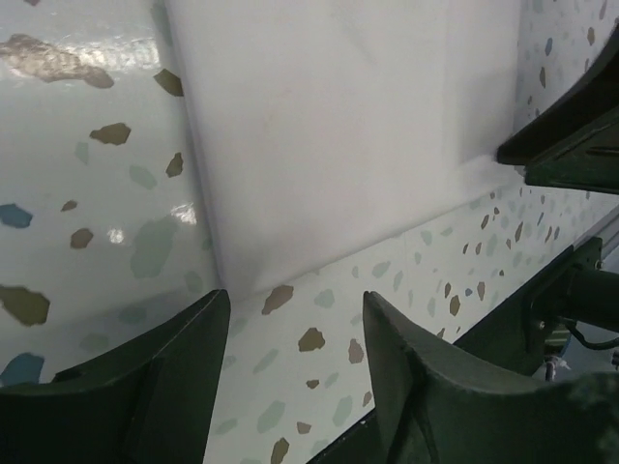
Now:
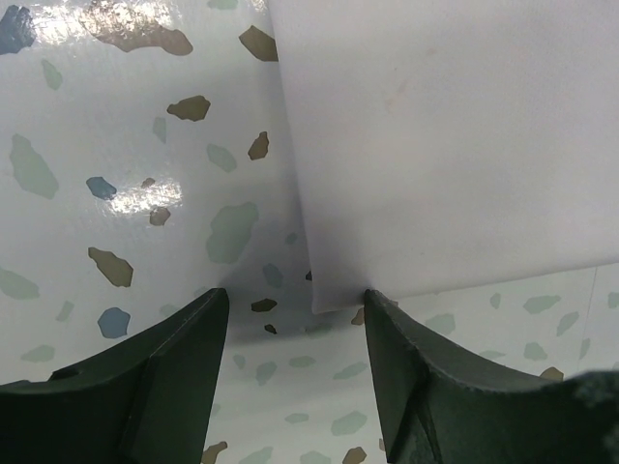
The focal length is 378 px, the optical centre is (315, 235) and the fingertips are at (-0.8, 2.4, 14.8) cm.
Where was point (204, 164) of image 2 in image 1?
[127, 184]
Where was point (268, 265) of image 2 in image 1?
[189, 272]
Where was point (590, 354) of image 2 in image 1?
[414, 301]
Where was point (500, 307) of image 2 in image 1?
[359, 277]
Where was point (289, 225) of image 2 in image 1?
[204, 233]
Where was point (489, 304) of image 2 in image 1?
[352, 275]
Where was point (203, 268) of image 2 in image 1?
[127, 286]
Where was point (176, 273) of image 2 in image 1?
[99, 297]
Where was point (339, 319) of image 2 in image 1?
[252, 312]
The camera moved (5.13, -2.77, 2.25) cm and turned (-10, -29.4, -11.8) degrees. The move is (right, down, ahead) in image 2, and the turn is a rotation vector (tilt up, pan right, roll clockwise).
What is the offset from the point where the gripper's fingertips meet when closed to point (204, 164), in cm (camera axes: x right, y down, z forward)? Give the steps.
In image 1: (127, 184)
Lens distortion: small
Corrected for the turn = (127, 184) rotated by (10, 29.4, 11.8) degrees = (350, 106)
Disparity in x = 350 - 204 = 146 px
Pixels from centre = 350 - 315 = 35 px
Depth = (focal length · move right - pixels from centre · move ahead) / disparity = (378 · 5.13 - 35 · 2.25) / 146 = (1939.14 - 78.75) / 146 = 1860.39 / 146 = 12.7 cm
Right of the camera = (x - centre x) · depth / focal length = (204 - 315) · 12.7 / 378 = -3.7 cm
Down from the camera = (y - centre y) · depth / focal length = (164 - 235) · 12.7 / 378 = -2.4 cm
Offset = (right, down, depth) - fingertips = (-3.7, -2.4, 12.7) - (-0.8, 2.4, 14.8) = (-2.9, -4.8, -2.1) cm
Between the fingers? no
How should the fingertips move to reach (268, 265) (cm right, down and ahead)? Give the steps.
In image 1: (189, 272)
Lens distortion: small
Corrected for the turn = (189, 272) rotated by (10, 29.4, 11.8) degrees = (389, 199)
Disparity in x = 389 - 268 = 121 px
Pixels from centre = 389 - 315 = 74 px
Depth = (focal length · move right - pixels from centre · move ahead) / disparity = (378 · 5.13 - 74 · 2.25) / 121 = (1939.14 - 166.5) / 121 = 1772.64 / 121 = 14.6 cm
Right of the camera = (x - centre x) · depth / focal length = (268 - 315) · 14.6 / 378 = -1.8 cm
Down from the camera = (y - centre y) · depth / focal length = (265 - 235) · 14.6 / 378 = 1.2 cm
Offset = (right, down, depth) - fingertips = (-1.8, 1.2, 14.6) - (-0.8, 2.4, 14.8) = (-1.0, -1.2, -0.2) cm
Between the fingers? maybe
